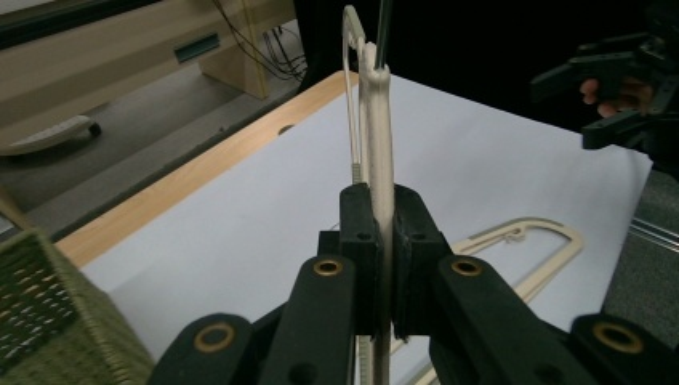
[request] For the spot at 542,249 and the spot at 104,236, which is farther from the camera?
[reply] The spot at 104,236
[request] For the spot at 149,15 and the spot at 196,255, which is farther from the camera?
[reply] The spot at 149,15
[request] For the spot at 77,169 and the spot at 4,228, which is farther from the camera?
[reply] The spot at 77,169
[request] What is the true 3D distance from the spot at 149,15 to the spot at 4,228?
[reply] 914 millimetres
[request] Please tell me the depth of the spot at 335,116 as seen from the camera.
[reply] 627 millimetres
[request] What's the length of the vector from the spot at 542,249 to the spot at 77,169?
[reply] 1798 millimetres
